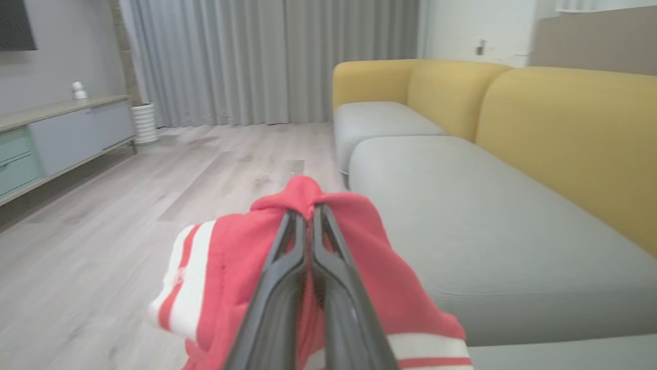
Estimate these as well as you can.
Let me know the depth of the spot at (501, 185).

0.987 m

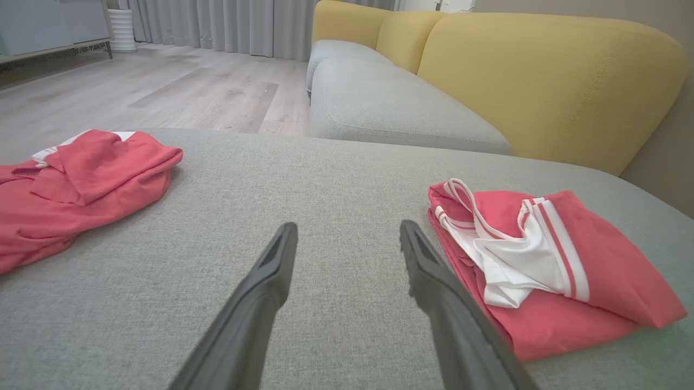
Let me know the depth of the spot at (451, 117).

0.778 m

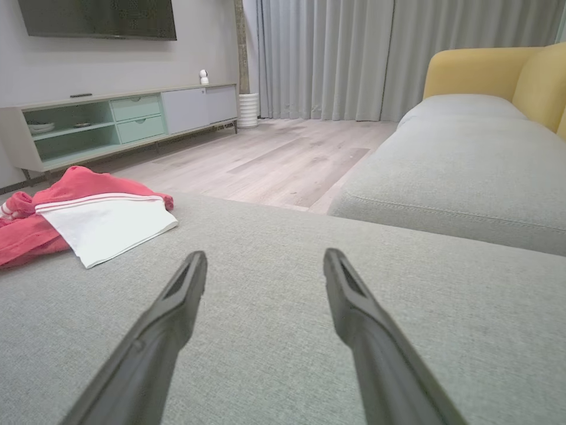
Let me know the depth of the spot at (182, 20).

2.820 m

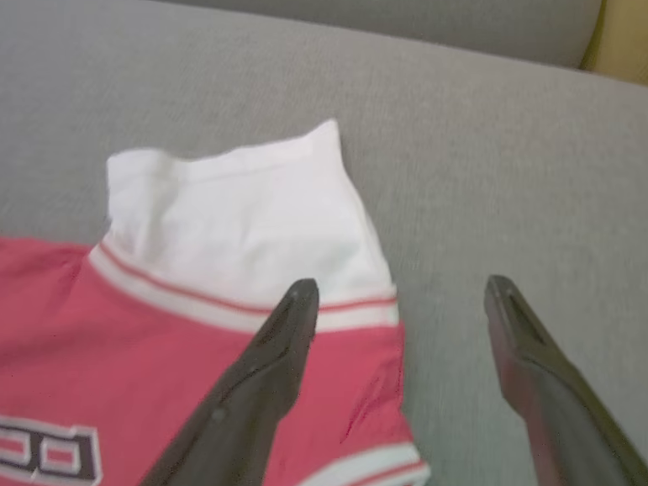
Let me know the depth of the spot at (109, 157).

0.264 m

